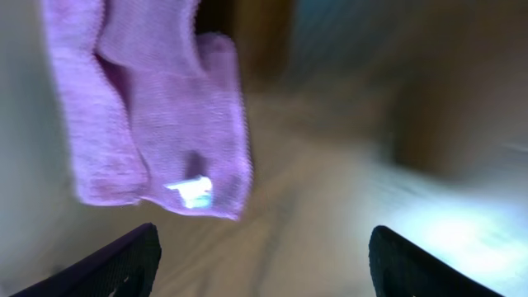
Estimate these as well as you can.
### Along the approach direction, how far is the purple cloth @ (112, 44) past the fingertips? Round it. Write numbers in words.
nine centimetres

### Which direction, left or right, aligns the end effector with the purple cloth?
left

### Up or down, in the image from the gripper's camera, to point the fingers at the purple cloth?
up

